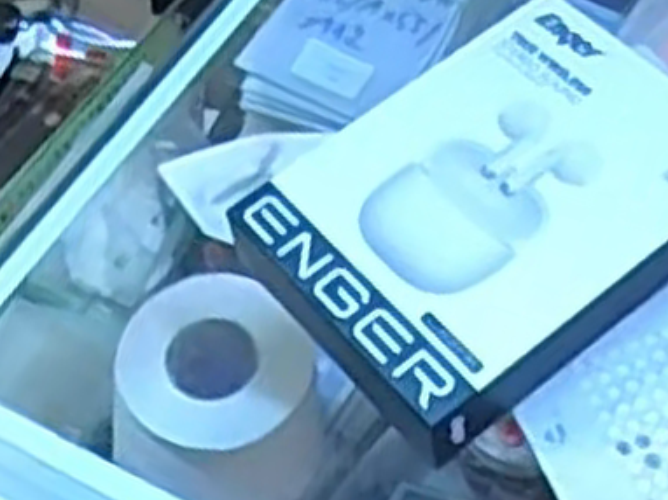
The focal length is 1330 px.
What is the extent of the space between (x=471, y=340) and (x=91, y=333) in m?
0.35

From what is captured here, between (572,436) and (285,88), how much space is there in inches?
9.64

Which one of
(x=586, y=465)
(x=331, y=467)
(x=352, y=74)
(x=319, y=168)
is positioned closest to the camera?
(x=586, y=465)

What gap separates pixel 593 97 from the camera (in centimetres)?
48.2

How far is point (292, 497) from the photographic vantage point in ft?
2.29

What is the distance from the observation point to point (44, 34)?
40.88 inches

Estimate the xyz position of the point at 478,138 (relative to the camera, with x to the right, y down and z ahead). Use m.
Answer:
(0.052, -0.040, 0.477)

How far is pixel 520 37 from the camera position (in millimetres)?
504

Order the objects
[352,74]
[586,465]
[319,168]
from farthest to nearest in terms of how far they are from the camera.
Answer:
[352,74] > [319,168] > [586,465]

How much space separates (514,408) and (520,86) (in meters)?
0.12

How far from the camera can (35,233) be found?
0.57m

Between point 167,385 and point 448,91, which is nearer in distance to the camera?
point 448,91

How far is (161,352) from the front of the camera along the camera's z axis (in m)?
0.66

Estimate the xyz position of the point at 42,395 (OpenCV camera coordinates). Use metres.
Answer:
(-0.149, 0.075, 0.691)

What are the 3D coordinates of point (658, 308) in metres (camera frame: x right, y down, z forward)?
(0.115, 0.021, 0.470)

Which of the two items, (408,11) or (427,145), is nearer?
(427,145)

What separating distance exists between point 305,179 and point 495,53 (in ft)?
0.29

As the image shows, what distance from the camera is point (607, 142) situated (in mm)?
470

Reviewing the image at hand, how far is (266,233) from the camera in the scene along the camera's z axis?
0.47 metres

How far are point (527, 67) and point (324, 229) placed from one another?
101 mm

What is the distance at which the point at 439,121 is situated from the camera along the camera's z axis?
0.48 meters

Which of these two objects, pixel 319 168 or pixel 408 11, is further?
pixel 408 11

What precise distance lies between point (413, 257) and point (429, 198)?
25mm
